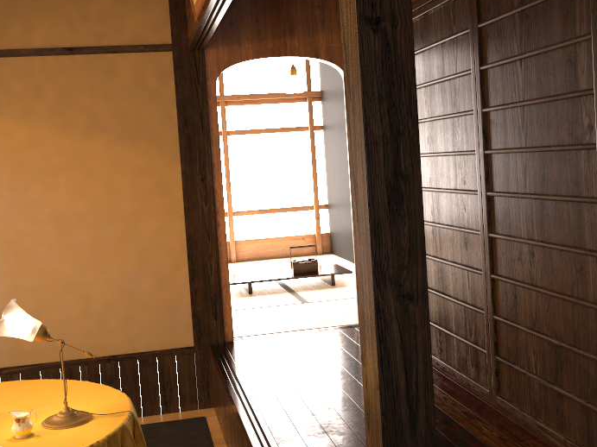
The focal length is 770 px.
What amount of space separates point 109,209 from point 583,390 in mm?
3255

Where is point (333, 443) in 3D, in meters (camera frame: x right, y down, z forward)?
(0.15, 0.94, 3.32)

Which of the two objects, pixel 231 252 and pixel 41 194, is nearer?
pixel 41 194

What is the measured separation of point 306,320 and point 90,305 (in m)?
1.64

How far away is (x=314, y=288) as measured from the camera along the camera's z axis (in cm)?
724

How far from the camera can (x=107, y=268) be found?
5094mm

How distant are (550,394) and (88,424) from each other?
72.9 inches

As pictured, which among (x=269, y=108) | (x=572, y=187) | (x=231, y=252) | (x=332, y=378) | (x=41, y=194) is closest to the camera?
(x=572, y=187)

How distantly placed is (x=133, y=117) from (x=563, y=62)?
10.00ft

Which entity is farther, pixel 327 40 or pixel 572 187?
pixel 327 40

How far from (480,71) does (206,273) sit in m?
2.50

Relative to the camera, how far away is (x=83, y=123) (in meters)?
5.00

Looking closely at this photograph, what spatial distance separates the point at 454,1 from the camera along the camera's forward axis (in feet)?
12.2

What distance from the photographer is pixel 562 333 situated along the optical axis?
3023mm

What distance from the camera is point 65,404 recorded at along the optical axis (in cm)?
303

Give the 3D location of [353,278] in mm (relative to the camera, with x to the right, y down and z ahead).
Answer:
(553, 548, 7691)

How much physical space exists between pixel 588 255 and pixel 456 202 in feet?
3.88

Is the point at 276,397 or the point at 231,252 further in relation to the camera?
the point at 231,252

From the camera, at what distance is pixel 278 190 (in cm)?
1390

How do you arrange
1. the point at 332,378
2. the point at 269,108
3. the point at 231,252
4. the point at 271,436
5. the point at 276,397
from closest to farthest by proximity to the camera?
the point at 271,436 < the point at 276,397 < the point at 332,378 < the point at 231,252 < the point at 269,108

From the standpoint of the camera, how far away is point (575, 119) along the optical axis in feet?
9.18

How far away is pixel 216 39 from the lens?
16.9 feet

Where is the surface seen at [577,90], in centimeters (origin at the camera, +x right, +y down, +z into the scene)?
(101, -48, 277)
